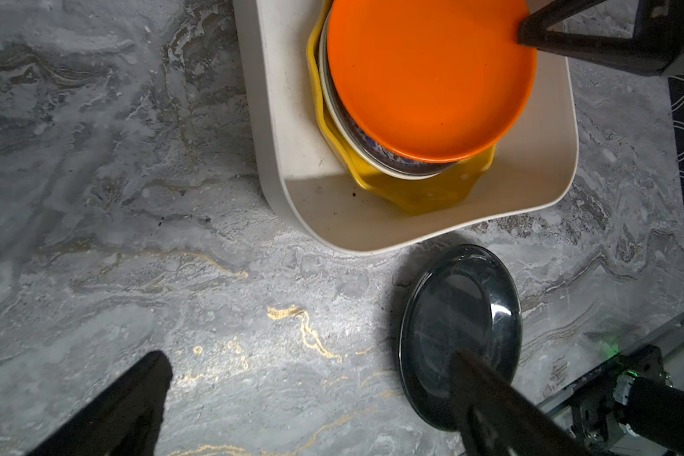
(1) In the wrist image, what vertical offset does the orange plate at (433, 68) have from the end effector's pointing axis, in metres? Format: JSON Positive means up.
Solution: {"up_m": 0.070}
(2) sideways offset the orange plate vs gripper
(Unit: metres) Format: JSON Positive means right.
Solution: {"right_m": 0.098}
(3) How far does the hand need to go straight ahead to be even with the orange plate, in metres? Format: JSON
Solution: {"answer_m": 0.185}
